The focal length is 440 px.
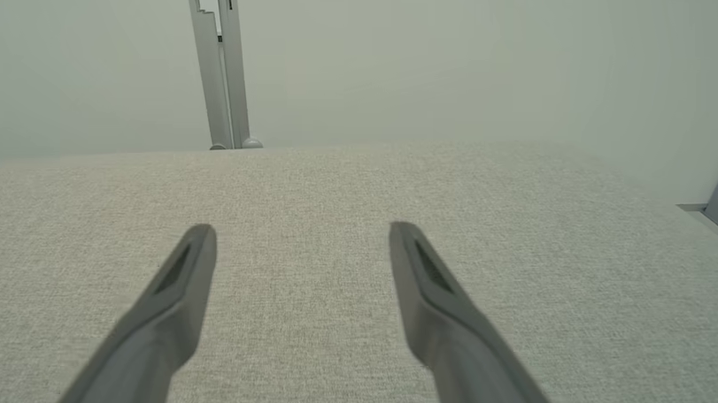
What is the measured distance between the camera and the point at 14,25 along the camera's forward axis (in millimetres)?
628

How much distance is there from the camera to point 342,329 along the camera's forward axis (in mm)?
248

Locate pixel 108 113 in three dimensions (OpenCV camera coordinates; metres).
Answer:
(-0.449, -0.160, 0.725)

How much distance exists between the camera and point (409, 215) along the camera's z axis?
35.4 cm

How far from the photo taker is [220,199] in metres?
0.36

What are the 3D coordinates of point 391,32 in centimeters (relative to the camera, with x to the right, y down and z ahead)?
(5.2, -28.0, 73.8)

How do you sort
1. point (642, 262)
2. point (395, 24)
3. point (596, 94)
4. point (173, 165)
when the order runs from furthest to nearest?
point (596, 94) > point (395, 24) > point (173, 165) > point (642, 262)

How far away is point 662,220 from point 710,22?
61.9cm

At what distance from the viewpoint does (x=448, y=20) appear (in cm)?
74.0

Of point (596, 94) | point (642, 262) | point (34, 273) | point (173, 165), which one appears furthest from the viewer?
point (596, 94)

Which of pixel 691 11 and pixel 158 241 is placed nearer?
pixel 158 241

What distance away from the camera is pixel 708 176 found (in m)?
0.96

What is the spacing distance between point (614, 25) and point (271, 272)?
0.76 metres

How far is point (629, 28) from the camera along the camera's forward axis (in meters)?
0.79

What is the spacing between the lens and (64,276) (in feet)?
0.85

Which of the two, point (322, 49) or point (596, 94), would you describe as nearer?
point (322, 49)

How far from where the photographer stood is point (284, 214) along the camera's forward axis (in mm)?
343

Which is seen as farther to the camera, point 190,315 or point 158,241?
point 158,241

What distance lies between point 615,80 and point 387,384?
801 mm

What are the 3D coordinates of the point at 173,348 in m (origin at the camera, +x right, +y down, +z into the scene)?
(-0.034, 0.028, 0.077)

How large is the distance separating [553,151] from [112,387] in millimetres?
502

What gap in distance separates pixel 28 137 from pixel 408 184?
735 millimetres
